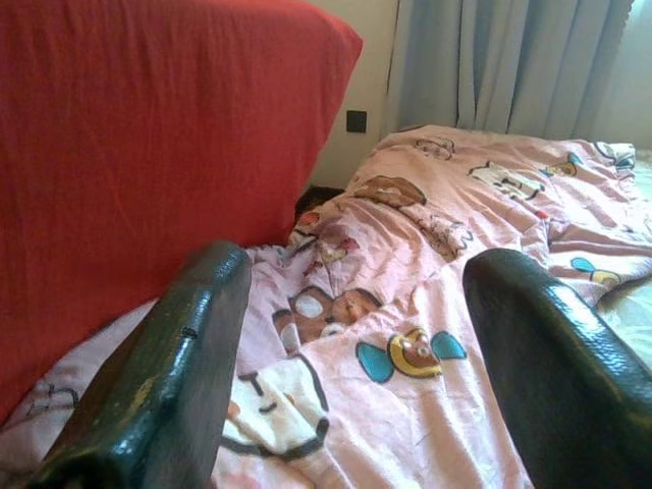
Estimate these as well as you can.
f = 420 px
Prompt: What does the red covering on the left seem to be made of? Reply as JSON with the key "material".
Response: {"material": "fabric"}

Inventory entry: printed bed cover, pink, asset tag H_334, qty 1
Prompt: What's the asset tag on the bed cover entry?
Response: H_334

Prompt: Depth of the blanket at (408, 336) from the viewer? I need it in inches.
Response: 19.9 inches

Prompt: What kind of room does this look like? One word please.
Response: Bedroom

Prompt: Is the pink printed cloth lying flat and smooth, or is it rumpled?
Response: Rumpled, with loose folds

